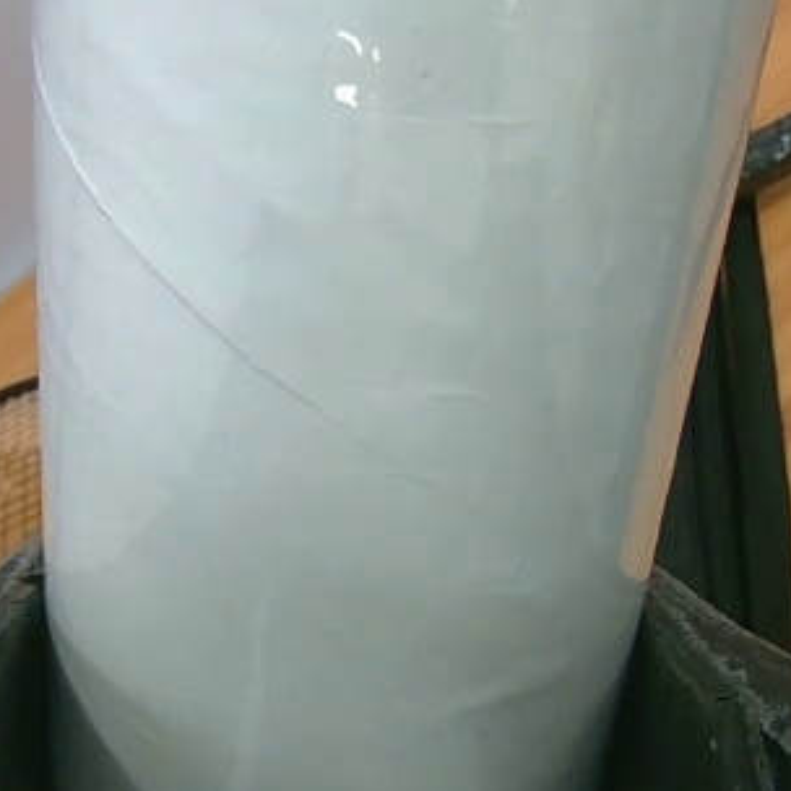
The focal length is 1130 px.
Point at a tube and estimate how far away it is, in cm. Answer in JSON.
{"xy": [402, 14], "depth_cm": 7.4}
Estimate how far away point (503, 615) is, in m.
0.09
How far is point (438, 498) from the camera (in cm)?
8.7
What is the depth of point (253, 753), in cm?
9.7
